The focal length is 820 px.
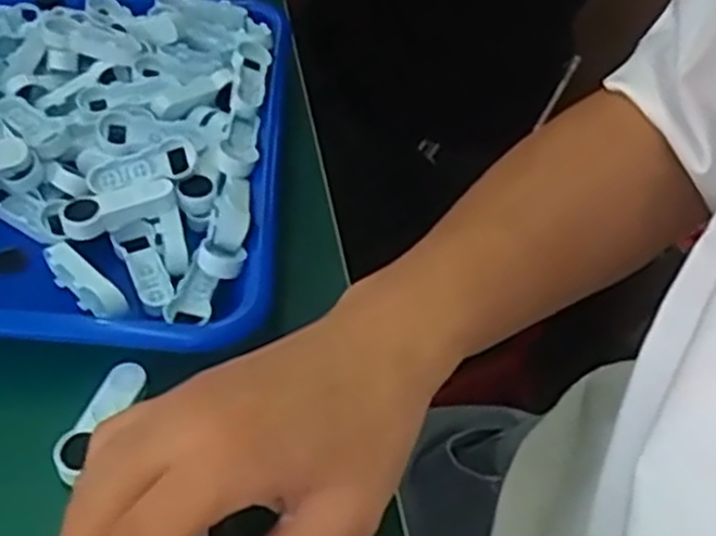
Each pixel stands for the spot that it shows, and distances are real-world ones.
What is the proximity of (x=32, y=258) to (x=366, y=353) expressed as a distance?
182 mm

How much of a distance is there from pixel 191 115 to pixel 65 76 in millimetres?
69

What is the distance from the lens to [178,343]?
309mm

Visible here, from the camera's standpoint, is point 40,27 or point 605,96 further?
point 40,27

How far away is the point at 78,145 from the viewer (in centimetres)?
37.8

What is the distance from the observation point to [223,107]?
0.418 meters

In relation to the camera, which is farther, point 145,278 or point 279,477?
point 145,278

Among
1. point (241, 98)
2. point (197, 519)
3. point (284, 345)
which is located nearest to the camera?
point (197, 519)

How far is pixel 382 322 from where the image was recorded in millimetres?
271

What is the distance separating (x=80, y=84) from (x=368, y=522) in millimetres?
270

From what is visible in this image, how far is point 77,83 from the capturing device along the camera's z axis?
1.324ft

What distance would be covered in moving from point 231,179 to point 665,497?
0.721 ft

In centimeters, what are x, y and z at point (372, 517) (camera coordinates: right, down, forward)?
(0.4, 7.5, 24.7)

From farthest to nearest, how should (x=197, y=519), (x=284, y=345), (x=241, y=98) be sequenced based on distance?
(x=241, y=98)
(x=284, y=345)
(x=197, y=519)

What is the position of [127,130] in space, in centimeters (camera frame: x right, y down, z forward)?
(-10.9, -6.5, 38.2)

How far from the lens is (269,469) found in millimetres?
231

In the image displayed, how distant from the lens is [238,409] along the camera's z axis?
0.239m

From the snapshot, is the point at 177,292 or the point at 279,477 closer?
the point at 279,477

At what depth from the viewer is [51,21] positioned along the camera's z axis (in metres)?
0.410

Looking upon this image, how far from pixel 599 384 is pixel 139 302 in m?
0.227

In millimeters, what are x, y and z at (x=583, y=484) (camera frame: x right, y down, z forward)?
(92, 88, 343)

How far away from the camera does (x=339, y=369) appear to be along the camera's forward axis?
0.251m

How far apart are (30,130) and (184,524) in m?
0.232
